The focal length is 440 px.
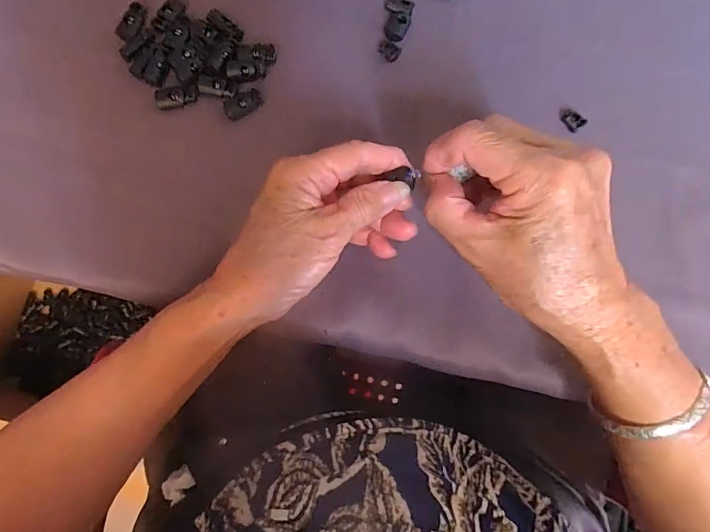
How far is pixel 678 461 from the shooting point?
0.784 ft

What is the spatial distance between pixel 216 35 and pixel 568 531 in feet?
1.433

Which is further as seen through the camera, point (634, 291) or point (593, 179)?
point (634, 291)

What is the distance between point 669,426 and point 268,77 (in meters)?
0.316

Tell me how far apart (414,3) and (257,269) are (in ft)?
0.822

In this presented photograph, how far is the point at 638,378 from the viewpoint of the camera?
22.6 cm

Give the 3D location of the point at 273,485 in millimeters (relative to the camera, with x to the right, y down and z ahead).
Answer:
(-52, 137, 271)

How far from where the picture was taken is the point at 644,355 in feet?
0.740

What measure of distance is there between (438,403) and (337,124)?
326mm

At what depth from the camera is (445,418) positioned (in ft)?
1.628

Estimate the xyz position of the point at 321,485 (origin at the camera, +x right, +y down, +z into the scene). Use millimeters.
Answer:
(-21, 129, 260)

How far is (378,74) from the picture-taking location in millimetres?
332

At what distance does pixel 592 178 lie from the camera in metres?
0.210

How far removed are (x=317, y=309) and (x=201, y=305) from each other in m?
0.088

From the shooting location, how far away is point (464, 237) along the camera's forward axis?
0.237 meters

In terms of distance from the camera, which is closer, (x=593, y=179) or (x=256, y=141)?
(x=593, y=179)

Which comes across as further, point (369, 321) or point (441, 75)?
point (441, 75)

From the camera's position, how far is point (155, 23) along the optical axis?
31.2 cm

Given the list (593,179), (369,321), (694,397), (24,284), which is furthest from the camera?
(24,284)

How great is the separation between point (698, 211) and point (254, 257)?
318 millimetres

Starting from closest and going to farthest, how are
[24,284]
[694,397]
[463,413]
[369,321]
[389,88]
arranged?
[694,397], [369,321], [389,88], [463,413], [24,284]

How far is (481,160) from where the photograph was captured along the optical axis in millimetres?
221

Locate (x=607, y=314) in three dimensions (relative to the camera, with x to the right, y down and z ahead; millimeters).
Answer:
(118, 23, 223)
